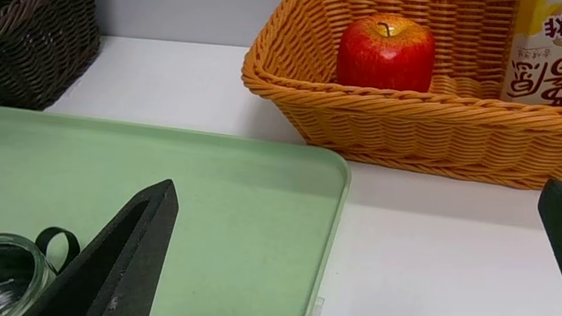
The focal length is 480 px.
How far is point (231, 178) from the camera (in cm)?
39.5
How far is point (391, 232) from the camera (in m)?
0.35
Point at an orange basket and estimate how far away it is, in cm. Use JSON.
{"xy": [449, 132], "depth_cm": 32.7}
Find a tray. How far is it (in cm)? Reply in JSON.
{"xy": [20, 170], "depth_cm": 41.0}
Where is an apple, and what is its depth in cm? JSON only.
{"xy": [388, 44], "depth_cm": 35.9}
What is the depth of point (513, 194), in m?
0.37
